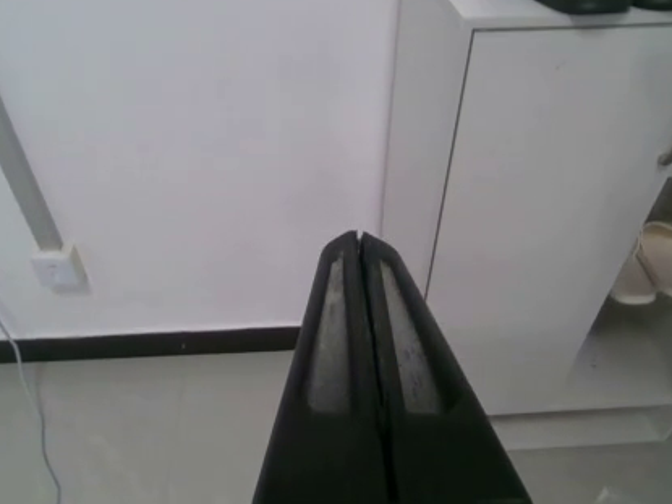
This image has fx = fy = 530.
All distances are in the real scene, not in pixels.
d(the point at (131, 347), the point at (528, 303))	27.6 inches
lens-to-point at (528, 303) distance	25.0 inches
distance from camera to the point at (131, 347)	37.7 inches
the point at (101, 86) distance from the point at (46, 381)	22.7 inches
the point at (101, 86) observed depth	26.1 inches
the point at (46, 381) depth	36.8 inches
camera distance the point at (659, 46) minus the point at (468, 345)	-9.2 inches
